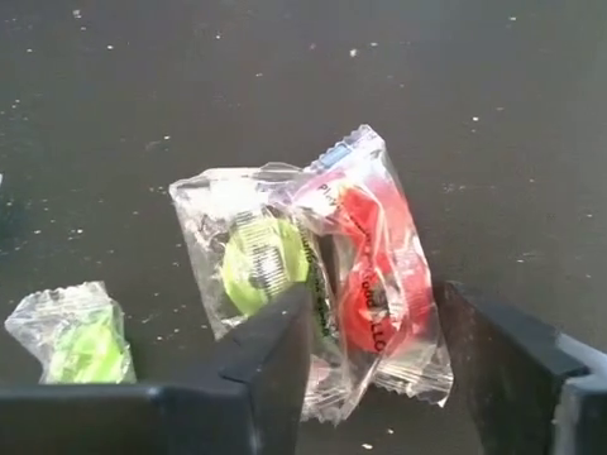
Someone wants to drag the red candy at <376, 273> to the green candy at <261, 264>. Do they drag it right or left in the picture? left
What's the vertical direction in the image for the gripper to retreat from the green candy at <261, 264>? down
